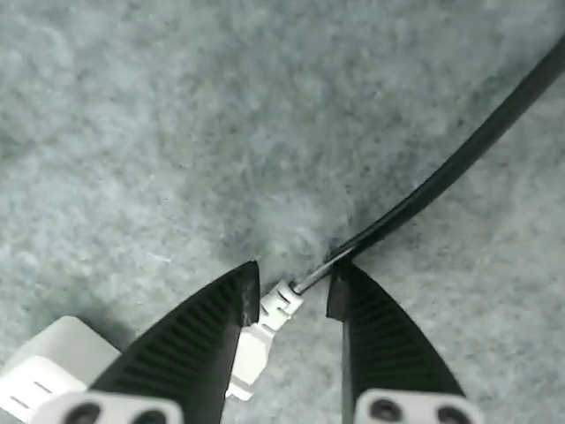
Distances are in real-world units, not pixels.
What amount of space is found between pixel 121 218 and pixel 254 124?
5.3 centimetres

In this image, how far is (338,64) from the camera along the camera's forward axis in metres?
0.100

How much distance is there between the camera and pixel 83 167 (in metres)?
0.120

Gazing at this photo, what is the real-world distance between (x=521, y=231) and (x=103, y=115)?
121mm

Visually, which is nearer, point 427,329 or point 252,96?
point 252,96

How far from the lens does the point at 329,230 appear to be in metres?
0.119

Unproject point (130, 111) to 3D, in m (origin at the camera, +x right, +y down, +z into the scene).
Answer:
(-0.041, -0.027, 0.111)

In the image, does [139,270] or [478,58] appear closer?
[478,58]

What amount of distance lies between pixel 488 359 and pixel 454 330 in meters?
0.017

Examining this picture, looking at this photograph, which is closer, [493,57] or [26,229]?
[493,57]

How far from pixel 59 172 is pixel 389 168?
97 millimetres

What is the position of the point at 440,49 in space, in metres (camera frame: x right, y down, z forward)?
(0.039, -0.038, 0.096)

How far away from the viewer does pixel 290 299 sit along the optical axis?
0.125 m

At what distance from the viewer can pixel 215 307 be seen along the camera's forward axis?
0.344 ft

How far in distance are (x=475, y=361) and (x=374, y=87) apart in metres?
0.096

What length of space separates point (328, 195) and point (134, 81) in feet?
0.201

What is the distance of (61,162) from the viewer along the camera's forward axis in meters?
0.120

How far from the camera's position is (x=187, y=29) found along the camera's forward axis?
3.95 inches

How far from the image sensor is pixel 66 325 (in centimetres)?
12.9

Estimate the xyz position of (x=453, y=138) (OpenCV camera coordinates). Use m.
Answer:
(0.045, -0.018, 0.104)

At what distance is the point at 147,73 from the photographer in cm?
10.6
